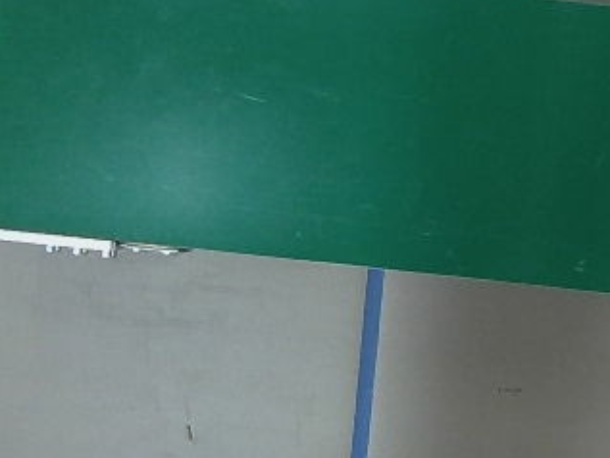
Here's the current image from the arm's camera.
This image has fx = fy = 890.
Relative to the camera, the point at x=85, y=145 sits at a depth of 47.4 centimeters.
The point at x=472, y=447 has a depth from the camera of 53.2 centimeters.
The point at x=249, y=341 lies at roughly 54.4 centimeters from the camera.
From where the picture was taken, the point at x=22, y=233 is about 48.0 centimeters away.
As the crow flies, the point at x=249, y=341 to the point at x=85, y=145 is 15.2 centimeters.
